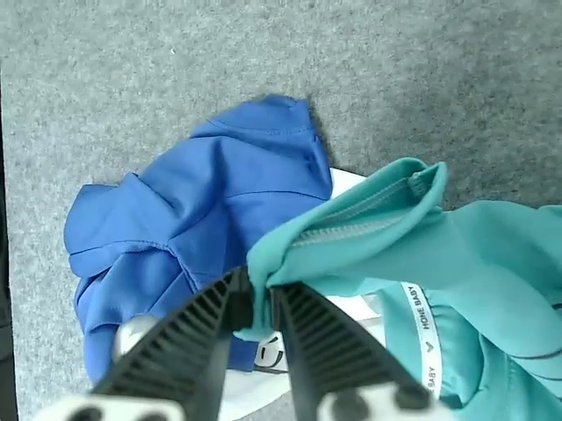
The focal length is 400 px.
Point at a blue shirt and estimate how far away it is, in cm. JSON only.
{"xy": [193, 219], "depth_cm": 24.3}
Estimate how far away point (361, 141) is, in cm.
27.9
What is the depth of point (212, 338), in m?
0.10
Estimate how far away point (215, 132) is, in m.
0.28
